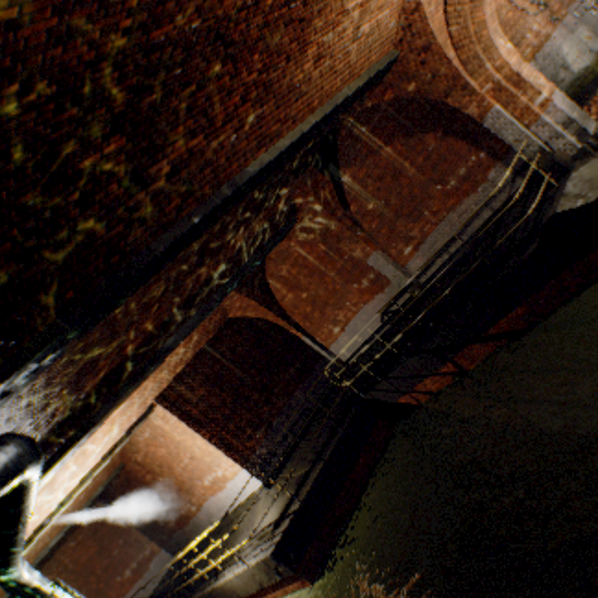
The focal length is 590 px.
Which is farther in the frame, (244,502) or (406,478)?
(244,502)

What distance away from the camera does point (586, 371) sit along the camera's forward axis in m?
12.0

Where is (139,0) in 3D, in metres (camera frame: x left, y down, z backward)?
(1.02, -1.94, -4.04)

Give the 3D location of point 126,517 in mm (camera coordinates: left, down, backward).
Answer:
(6695, 8666, -23470)

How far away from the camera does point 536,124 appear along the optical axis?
38.6ft

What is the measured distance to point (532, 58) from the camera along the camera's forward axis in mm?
15936

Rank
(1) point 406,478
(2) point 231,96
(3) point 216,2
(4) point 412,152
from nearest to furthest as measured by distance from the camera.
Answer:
(3) point 216,2 < (2) point 231,96 < (4) point 412,152 < (1) point 406,478

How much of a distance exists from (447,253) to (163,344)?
7402 mm

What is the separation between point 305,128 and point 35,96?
543 cm

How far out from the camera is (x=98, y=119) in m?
4.65

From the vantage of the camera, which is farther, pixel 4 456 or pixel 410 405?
pixel 410 405

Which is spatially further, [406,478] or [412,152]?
[406,478]

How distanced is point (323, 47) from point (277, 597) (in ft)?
41.0

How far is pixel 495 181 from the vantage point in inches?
513

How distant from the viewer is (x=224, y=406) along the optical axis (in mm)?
16909

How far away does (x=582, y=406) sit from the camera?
41.4 ft

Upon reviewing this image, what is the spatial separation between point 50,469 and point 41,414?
58.0 inches

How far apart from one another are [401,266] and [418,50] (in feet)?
19.2

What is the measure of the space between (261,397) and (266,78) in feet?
38.9

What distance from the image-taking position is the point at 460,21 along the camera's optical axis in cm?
1139

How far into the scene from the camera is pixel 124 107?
4870mm

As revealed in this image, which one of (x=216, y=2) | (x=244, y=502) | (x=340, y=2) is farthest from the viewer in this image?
(x=244, y=502)

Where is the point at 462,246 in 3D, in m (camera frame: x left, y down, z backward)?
(-4.06, -1.27, -14.31)
